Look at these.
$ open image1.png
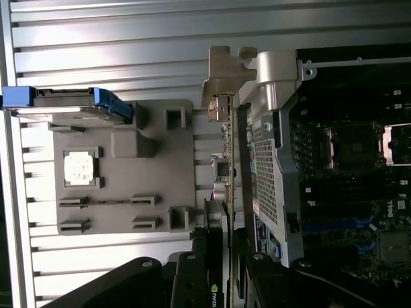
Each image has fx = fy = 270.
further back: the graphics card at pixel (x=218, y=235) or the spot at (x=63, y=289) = the spot at (x=63, y=289)
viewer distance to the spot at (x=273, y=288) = 82 mm
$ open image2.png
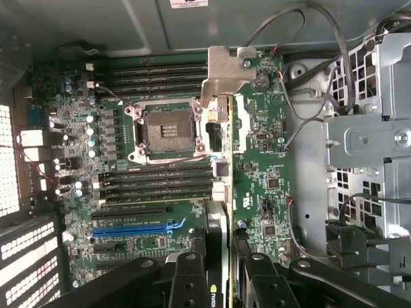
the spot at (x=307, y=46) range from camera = 324 mm
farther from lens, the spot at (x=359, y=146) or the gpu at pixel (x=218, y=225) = the spot at (x=359, y=146)
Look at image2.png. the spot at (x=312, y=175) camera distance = 341 mm
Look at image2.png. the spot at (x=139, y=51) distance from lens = 312 mm
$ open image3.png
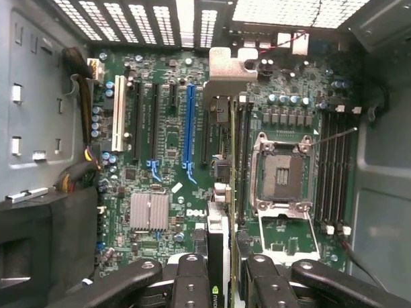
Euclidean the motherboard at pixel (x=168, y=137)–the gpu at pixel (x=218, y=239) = 199 mm
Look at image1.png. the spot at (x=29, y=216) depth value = 419 mm
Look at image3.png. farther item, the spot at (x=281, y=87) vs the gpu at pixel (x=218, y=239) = the spot at (x=281, y=87)
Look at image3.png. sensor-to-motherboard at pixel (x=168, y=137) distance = 315 mm
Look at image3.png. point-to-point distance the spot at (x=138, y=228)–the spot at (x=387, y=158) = 286 mm
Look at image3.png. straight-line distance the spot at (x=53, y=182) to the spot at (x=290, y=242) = 272 mm
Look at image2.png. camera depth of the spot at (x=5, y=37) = 237 mm
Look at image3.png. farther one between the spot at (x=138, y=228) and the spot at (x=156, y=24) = the spot at (x=138, y=228)
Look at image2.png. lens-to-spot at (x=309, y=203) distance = 341 mm
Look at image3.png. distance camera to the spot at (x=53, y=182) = 246 mm
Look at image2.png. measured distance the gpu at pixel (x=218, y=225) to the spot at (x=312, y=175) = 239 mm
